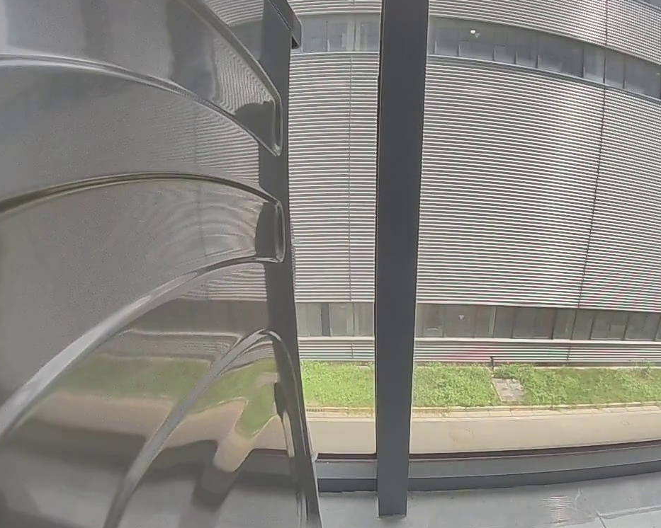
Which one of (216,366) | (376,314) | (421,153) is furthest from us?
(376,314)

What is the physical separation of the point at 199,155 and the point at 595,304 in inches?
34.00

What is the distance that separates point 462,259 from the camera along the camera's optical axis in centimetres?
74.5

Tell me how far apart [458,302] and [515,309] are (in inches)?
5.26

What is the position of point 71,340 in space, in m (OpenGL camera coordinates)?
(-0.078, -0.018, -0.101)

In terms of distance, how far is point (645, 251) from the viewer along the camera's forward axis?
67.3cm

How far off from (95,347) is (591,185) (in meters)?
0.86

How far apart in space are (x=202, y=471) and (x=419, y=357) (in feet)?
2.29

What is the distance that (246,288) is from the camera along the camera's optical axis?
240 millimetres

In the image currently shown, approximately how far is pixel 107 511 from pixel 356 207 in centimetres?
65.7

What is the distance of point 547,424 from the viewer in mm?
780

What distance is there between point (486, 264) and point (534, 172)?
0.22 metres

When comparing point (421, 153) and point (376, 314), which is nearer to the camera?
point (421, 153)

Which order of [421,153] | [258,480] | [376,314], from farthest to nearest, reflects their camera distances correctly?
[376,314], [421,153], [258,480]

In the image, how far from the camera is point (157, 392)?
0.456ft

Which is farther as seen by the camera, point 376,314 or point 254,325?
point 376,314

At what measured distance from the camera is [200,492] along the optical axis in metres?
0.15

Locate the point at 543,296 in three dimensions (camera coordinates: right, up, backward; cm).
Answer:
(46.7, -5.5, -73.0)

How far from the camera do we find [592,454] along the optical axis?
2.417ft

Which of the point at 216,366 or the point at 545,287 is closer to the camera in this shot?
the point at 216,366

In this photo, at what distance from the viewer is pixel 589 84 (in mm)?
639

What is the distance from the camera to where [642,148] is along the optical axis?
63.8 centimetres

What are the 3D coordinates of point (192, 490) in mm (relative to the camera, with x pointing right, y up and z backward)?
(-69, -100, -149)
